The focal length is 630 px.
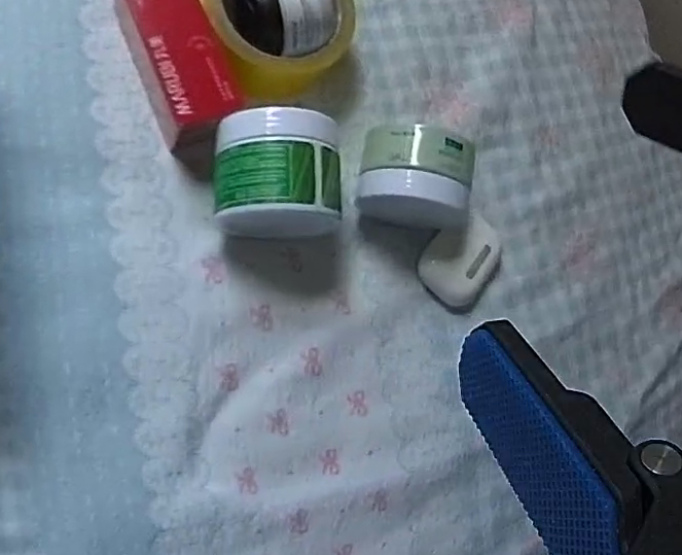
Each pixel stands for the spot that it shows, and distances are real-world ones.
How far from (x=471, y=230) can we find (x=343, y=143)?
9.7 centimetres

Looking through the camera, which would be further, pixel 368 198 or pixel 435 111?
pixel 435 111

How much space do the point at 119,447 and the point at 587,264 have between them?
330 mm

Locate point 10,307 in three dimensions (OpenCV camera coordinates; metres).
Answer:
(-0.169, 0.021, 0.297)

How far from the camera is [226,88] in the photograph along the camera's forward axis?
32.0 cm

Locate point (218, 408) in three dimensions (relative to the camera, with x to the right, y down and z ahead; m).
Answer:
(-0.063, 0.071, 0.332)

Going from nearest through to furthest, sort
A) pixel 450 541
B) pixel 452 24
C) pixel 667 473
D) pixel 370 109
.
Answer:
pixel 667 473 → pixel 450 541 → pixel 370 109 → pixel 452 24

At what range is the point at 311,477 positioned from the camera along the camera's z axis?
1.123 feet

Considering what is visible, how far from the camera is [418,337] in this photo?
38.1 centimetres

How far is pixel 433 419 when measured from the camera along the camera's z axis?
14.60 inches

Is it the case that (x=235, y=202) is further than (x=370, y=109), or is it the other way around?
(x=370, y=109)

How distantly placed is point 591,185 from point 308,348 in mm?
251

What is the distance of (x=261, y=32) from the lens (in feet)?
1.10

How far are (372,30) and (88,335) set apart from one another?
0.27 metres

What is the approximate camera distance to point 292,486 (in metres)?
0.34

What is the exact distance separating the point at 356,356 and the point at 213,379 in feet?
0.27

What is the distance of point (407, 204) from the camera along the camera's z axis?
0.34 meters

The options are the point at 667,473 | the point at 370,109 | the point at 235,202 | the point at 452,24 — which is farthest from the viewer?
the point at 452,24

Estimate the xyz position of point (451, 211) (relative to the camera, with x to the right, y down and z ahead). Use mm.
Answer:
(62, -35, 350)

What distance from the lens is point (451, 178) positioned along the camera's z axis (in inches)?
13.38

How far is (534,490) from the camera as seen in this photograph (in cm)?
9.7

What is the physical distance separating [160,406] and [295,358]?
7.8 cm

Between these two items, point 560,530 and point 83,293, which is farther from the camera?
point 83,293
